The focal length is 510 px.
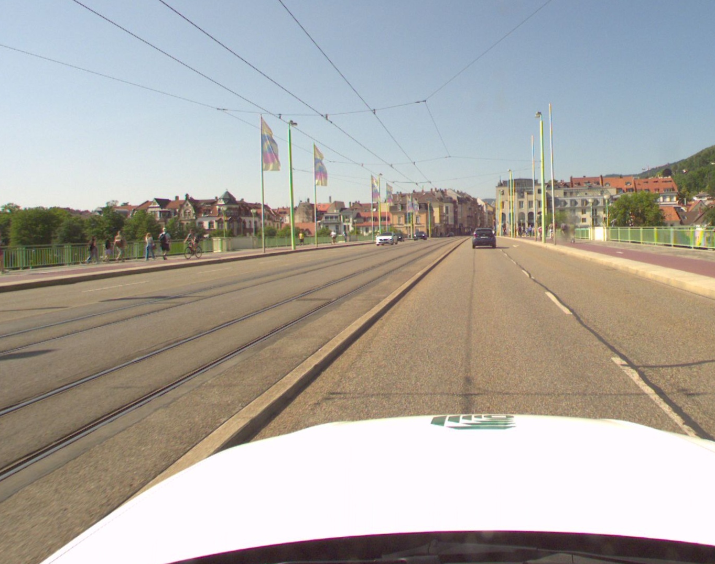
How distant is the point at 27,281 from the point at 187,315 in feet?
42.6

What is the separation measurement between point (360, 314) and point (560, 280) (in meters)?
6.97

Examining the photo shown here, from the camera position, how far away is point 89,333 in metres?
8.53

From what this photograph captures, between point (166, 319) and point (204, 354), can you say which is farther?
point (166, 319)

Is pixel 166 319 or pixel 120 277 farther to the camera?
pixel 120 277

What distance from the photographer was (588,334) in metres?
6.59

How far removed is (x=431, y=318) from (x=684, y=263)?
35.2ft

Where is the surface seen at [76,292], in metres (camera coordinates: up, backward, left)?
(-0.19, -16.58, 7.67)

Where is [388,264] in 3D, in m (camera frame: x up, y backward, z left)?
(0.72, -20.55, -1.35)

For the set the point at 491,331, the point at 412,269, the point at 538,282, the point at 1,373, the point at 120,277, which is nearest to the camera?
the point at 1,373

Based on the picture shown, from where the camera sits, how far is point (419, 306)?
31.7 ft

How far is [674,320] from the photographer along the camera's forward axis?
7.26m

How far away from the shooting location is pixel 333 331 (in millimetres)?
7442

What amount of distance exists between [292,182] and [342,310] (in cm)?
3627

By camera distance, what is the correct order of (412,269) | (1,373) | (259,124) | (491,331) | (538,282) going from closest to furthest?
(1,373) < (491,331) < (538,282) < (412,269) < (259,124)

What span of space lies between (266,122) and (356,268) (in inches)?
916

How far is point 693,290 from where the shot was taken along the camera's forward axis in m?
10.1

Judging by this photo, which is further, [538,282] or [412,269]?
[412,269]

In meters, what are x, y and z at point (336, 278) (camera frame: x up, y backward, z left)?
(0.12, -15.22, 0.48)

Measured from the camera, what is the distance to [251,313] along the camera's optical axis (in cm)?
960

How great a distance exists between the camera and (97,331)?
343 inches

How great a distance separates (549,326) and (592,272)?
934 centimetres

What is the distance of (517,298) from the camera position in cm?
1021
